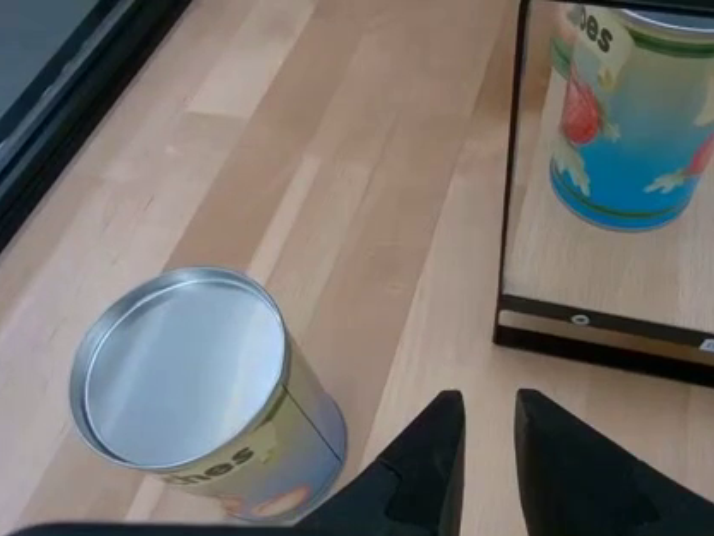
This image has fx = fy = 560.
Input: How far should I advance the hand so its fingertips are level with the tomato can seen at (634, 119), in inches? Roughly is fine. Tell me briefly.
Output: About 5 inches.
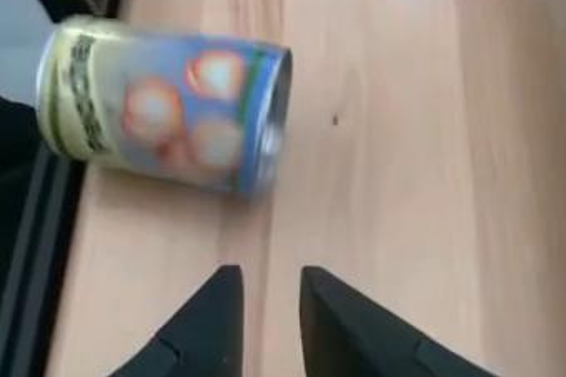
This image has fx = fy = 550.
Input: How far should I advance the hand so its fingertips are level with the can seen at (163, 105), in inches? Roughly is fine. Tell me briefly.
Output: About 5 inches.
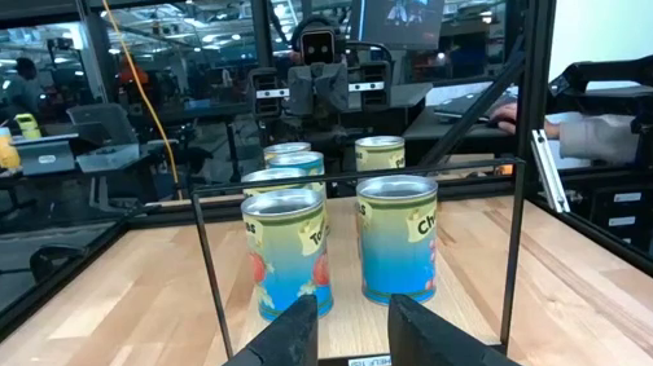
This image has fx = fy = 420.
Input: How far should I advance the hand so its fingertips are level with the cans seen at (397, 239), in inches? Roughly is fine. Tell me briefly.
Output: About 9 inches.
